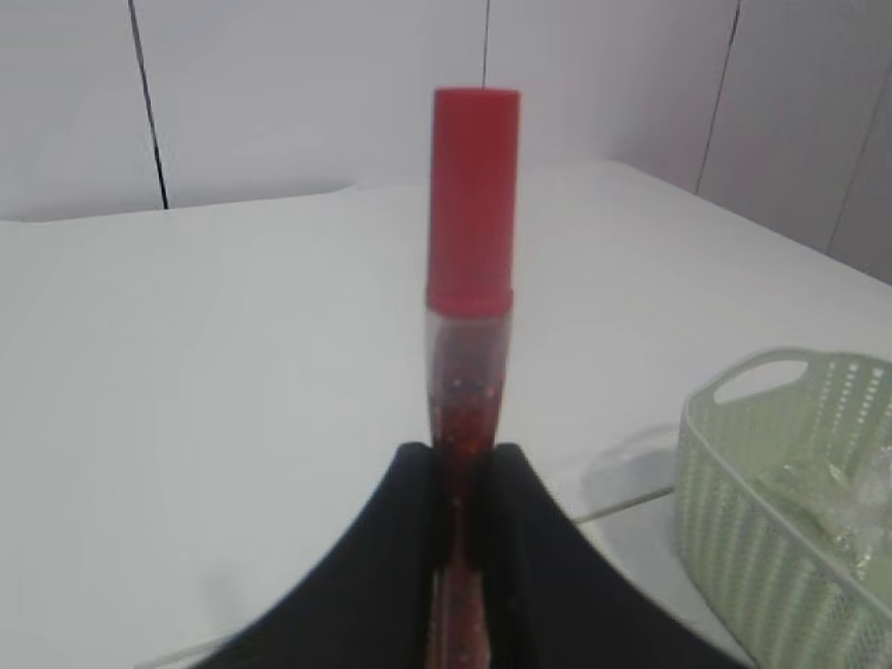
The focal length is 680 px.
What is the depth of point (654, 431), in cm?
46.4
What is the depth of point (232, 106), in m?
0.79
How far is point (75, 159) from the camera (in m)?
0.76
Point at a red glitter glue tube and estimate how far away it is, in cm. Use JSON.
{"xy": [475, 119], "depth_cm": 9.3}
